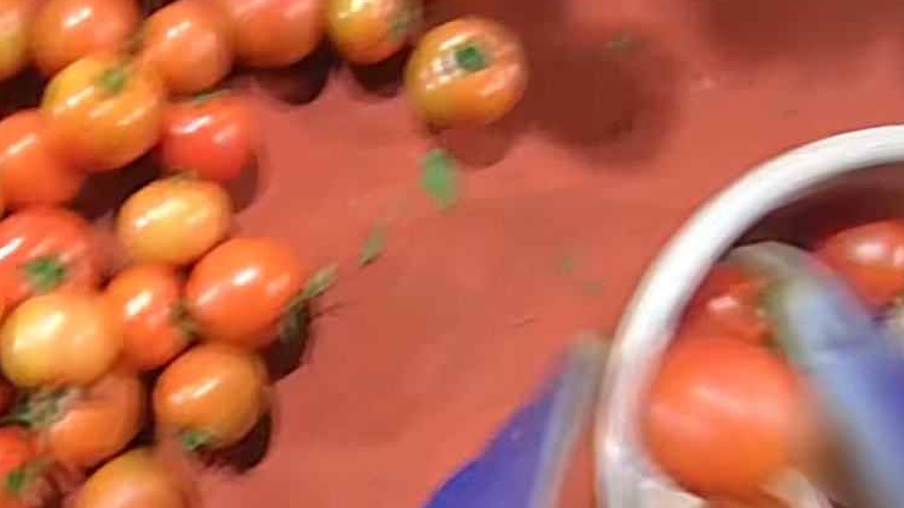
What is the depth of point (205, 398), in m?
0.554
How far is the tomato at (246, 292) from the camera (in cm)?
58.5
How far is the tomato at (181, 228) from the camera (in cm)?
59.5
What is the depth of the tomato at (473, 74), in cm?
61.1
